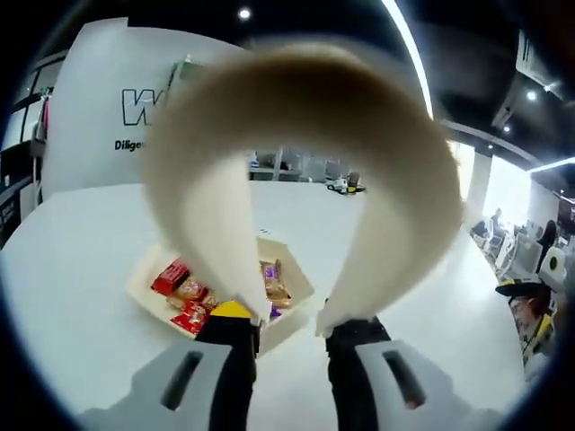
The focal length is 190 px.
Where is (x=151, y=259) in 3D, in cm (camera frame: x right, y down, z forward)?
(-17.3, 5.4, 18.3)

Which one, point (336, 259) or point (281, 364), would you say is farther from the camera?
point (336, 259)

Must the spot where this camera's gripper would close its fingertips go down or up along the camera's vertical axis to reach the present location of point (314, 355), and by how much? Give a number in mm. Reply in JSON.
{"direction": "down", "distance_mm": 78}

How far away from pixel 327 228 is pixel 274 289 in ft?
1.03

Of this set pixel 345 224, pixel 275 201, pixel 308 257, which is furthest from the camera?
pixel 275 201

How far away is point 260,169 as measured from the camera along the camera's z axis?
7.362 ft

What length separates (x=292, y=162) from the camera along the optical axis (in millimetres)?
2676

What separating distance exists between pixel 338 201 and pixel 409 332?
0.70 metres

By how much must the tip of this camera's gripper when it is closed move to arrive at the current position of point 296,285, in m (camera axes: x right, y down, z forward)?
(0.008, 0.025, 0.076)

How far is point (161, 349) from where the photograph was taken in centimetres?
10.3

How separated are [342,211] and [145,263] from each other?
24.89 inches

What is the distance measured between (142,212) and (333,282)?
0.44m

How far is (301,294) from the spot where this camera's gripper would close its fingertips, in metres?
0.07

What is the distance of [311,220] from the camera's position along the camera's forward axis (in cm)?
51.5

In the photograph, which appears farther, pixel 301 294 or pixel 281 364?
pixel 301 294

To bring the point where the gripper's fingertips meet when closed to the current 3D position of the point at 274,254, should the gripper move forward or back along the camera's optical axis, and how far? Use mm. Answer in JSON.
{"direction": "forward", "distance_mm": 130}

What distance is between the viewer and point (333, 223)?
0.53 meters

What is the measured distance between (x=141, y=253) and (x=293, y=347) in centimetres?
24.7

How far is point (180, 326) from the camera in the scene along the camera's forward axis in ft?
0.35

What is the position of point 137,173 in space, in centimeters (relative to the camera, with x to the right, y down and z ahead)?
(-177.8, -49.2, 162.3)

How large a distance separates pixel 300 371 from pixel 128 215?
1.476ft

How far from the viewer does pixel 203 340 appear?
59 millimetres

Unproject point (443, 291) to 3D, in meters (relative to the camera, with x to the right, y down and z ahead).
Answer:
(0.284, 0.141, 0.249)

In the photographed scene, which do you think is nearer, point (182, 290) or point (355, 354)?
point (355, 354)

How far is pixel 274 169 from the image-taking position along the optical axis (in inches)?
91.35

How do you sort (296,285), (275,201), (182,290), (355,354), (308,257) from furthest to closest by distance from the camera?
(275,201) → (308,257) → (296,285) → (182,290) → (355,354)

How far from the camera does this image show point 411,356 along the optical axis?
4.3 cm
